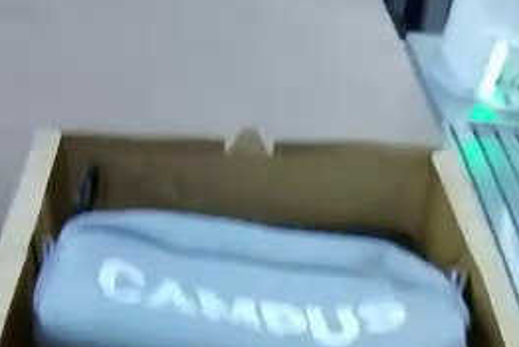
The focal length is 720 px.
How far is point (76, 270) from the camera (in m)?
0.328
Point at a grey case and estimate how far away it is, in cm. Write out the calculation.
Position in the image: (244, 304)
Edges: (32, 295), (464, 301)
Span in pixels = √((464 - 32)² + (301 - 295)²) = 432 px
True span ≈ 20.7 cm
Depth = focal length · true span / span in pixels = 720 · 20.7 / 432 = 34.5 cm
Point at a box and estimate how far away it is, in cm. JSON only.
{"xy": [456, 236], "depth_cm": 35.5}
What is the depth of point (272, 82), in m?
0.615
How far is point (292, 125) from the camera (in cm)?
56.3
